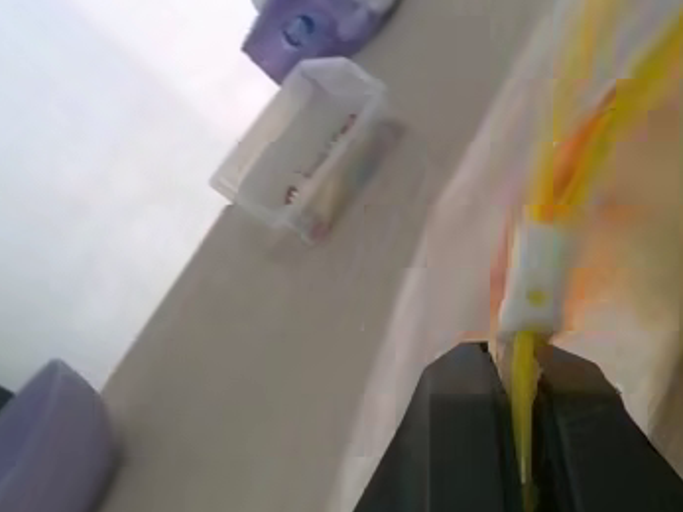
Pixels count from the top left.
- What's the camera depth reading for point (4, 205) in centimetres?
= 79.5
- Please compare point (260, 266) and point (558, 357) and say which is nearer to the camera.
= point (558, 357)
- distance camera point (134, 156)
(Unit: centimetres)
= 82.0
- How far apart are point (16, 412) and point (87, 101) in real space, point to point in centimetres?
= 35.0
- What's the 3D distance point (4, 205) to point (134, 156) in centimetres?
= 13.1
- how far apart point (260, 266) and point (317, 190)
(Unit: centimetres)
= 8.5
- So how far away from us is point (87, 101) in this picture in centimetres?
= 79.7
